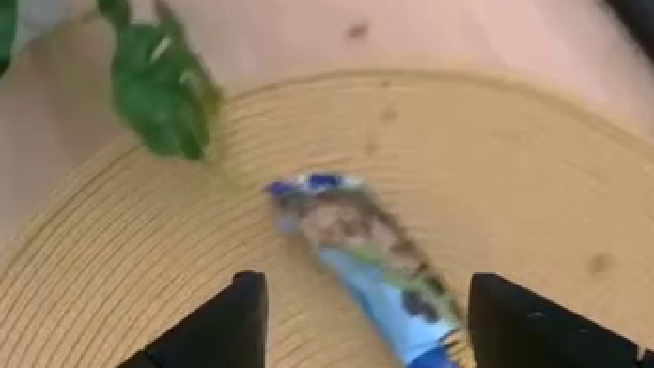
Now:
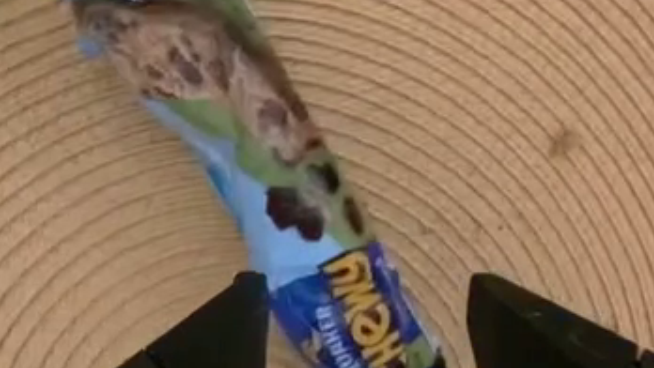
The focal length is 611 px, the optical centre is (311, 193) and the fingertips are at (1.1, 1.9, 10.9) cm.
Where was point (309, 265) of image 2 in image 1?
[431, 340]
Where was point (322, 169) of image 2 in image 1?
[433, 281]
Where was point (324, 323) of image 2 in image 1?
out of view
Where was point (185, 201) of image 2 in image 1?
[343, 323]
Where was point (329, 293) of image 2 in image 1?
[447, 360]
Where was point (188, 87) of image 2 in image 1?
[348, 237]
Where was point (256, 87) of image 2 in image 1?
[387, 235]
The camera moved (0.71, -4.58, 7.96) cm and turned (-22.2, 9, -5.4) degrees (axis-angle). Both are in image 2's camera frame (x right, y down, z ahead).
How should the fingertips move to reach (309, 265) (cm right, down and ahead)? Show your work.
In image 1: (431, 340)
Lens distortion: small
Corrected for the turn = (431, 340) rotated by (22.2, -9, 5.4) degrees = (328, 105)
Disparity in y = 105 - 265 = -160 px
Pixels from centre = 105 - 193 = -88 px
Depth = (focal length * move down - pixels from centre * move ahead) / disparity = (611 * (-4.58) - (-88) * 7.96) / (-160) = (-2798.38 - (-700.48)) / (-160) = -2097.9 / (-160) = 13.1 cm
Right of the camera = (x - centre x) * depth / focal length = (309 - 311) * 13.1 / 611 = 0.0 cm
Down from the camera = (y - centre y) * depth / focal length = (265 - 193) * 13.1 / 611 = 1.5 cm
From the fingertips = (right, down, depth) - fingertips = (0.0, 1.5, 13.1) - (1.1, 1.9, 10.9) = (-1.1, -0.4, 2.2) cm
Between the fingers? no
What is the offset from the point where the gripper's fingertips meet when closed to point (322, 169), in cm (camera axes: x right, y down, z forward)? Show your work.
In image 1: (433, 281)
Lens distortion: small
Corrected for the turn = (433, 281) rotated by (22.2, -9, 5.4) degrees = (338, 48)
Disparity in y = 48 - 169 = -121 px
Pixels from centre = 48 - 193 = -145 px
Depth = (focal length * move down - pixels from centre * move ahead) / disparity = (611 * (-4.58) - (-145) * 7.96) / (-121) = (-2798.38 - (-1154.2)) / (-121) = -1644.18 / (-121) = 13.6 cm
Right of the camera = (x - centre x) * depth / focal length = (322 - 311) * 13.6 / 611 = 0.2 cm
Down from the camera = (y - centre y) * depth / focal length = (169 - 193) * 13.6 / 611 = -0.5 cm
From the fingertips = (right, down, depth) - fingertips = (0.2, -0.5, 13.6) - (1.1, 1.9, 10.9) = (-0.9, -2.4, 2.7) cm
Between the fingers? no
